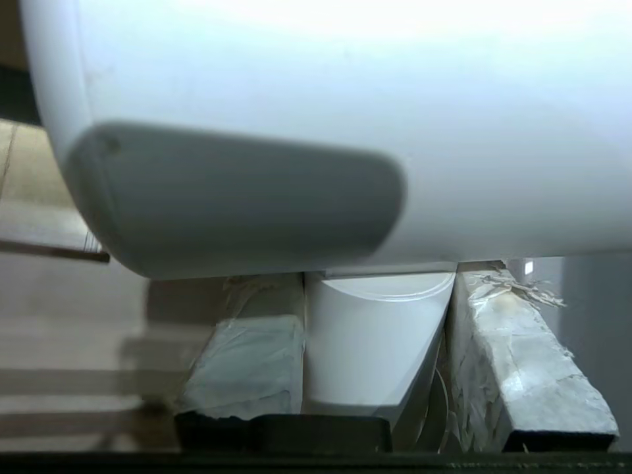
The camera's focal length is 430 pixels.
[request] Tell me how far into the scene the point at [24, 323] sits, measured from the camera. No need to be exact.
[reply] 546 millimeters
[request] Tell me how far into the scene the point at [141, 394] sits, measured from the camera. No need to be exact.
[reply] 582 millimeters
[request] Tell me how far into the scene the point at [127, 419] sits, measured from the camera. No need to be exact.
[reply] 563 millimeters
